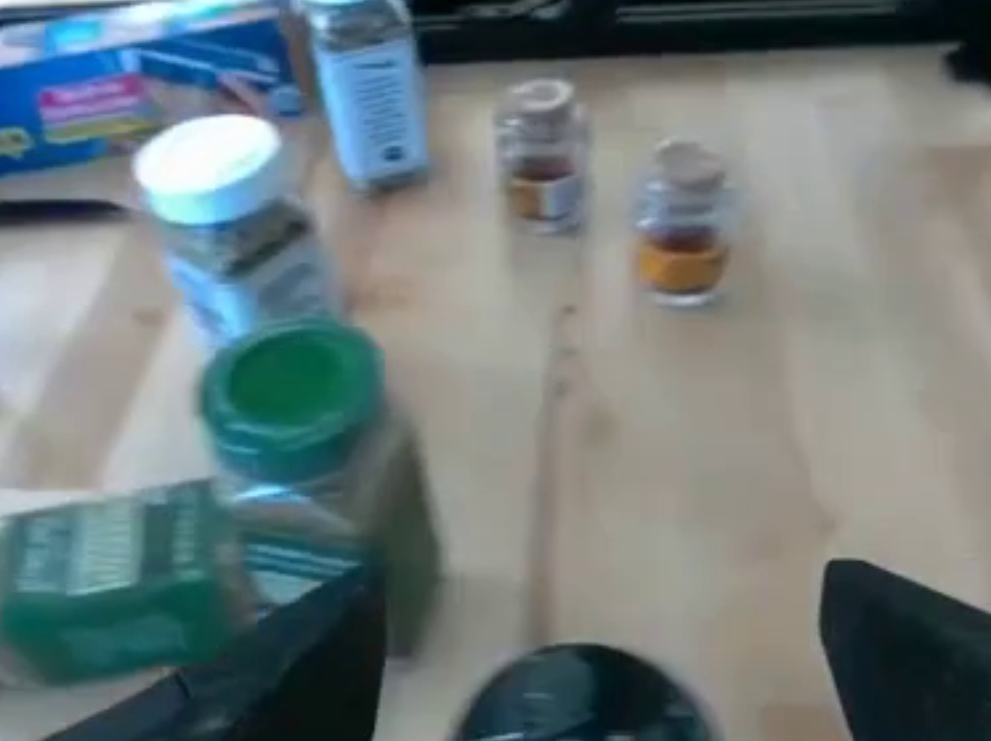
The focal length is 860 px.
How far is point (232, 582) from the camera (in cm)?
25.2
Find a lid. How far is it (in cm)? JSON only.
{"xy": [208, 165], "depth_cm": 26.5}
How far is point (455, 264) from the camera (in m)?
0.398
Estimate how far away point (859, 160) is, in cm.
42.8
